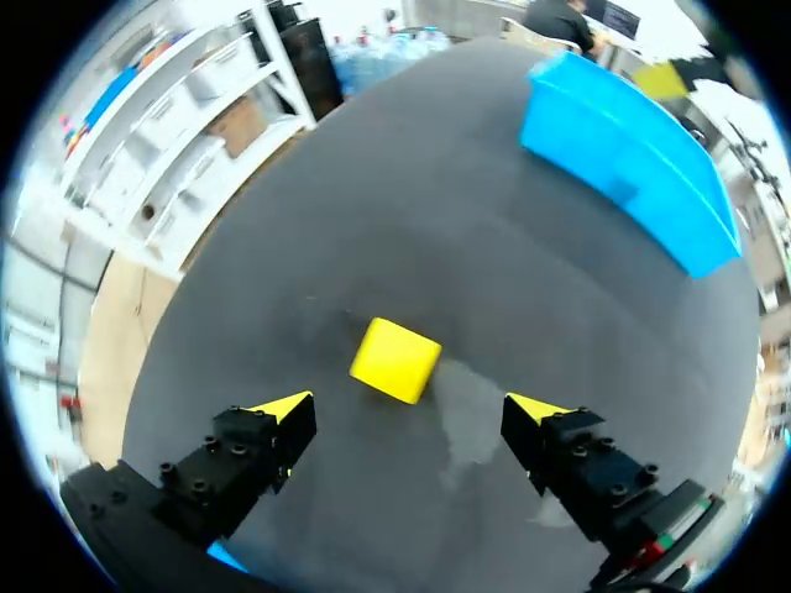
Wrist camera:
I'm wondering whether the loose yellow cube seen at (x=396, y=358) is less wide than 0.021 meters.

No

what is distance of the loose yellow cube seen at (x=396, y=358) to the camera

~11.5 centimeters

